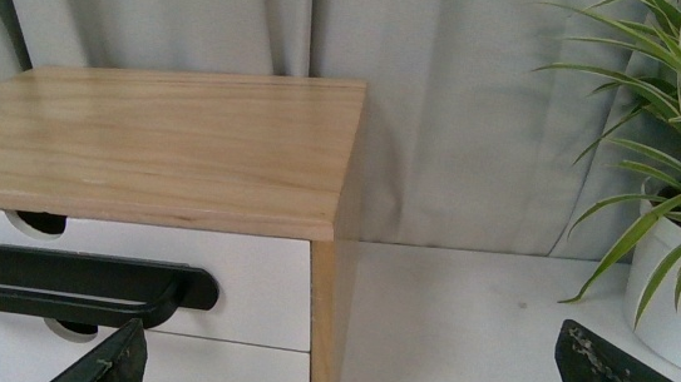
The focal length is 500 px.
the long black bar handle @ 50,278 horizontal offset from tool tip ... left: 15.6 centimeters
the long black bar handle @ 50,278 offset from fingertips along pointing direction ... 16.0 centimeters
TCP advance needed to reach the drawer @ 256,269 ... 14.7 centimeters
the half-round cutout @ 40,222 offset from fingertips along pointing direction ... 18.4 centimeters
